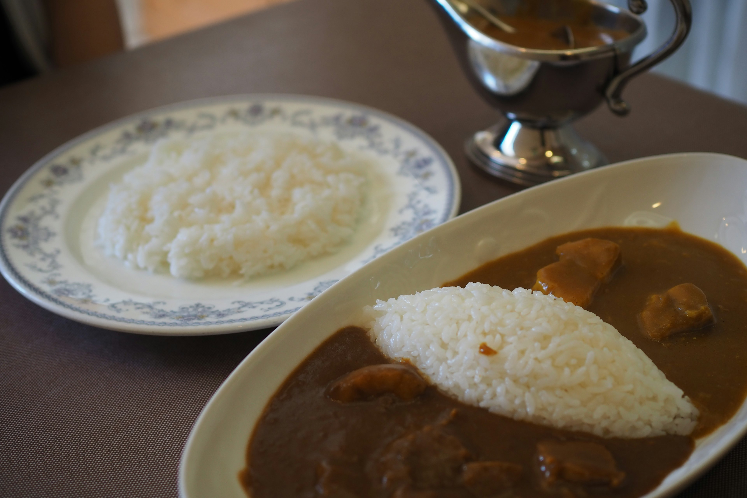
Camera-to-mound of white rice @ column 532, row 359 range? I need it in centimeters. Digits only. Answer: 33.1
Camera-to-meat chunk in curry @ column 378, row 384 range? I need it in centimeters. Digits only. Answer: 32.9
Tell me the distance between the meat chunk in curry @ column 378, row 384 and the mound of white rice @ column 532, row 359. I need it in centimeters. Digits only. Answer: 6.2
Pick the larger object: the mound of white rice @ column 532, row 359 or the meat chunk in curry @ column 378, row 384. Answer: mound of white rice
